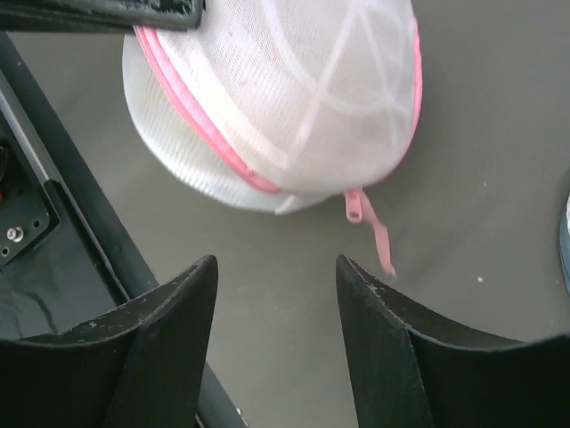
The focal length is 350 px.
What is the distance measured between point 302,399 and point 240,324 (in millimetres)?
70

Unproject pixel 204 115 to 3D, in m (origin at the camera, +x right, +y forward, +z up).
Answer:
(-0.028, 0.122, 0.036)

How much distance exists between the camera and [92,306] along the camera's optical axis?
299 millimetres

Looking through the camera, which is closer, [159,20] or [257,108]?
[159,20]

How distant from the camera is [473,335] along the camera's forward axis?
70 millimetres

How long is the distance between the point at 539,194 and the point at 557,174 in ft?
0.061

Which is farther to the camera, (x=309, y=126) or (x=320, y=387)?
(x=320, y=387)

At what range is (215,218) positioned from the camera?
11.34 inches

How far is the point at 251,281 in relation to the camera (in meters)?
0.271

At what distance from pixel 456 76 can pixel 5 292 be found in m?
0.431

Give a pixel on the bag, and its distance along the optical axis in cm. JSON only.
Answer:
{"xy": [294, 98], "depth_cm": 13.2}

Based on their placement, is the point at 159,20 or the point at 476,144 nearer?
the point at 159,20

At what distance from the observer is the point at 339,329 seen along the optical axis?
249mm

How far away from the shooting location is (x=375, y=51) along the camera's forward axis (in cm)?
14.4

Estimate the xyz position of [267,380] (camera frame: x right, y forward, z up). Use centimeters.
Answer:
(-1.3, 25.4, -12.0)

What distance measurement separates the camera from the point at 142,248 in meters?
0.299

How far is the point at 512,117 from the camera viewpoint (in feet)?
0.812

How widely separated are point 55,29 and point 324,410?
257mm
